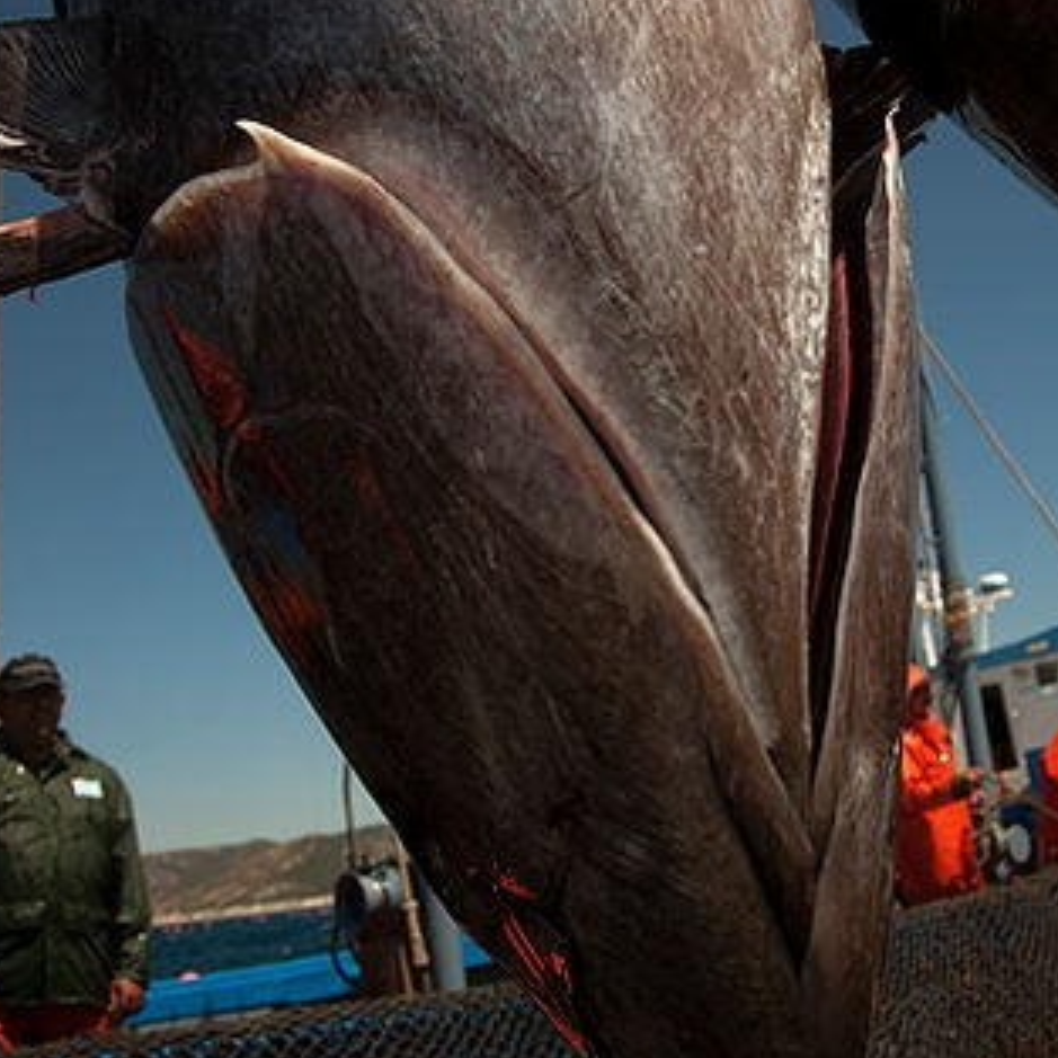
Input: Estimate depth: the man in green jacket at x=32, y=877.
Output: Roughly 4.75 m
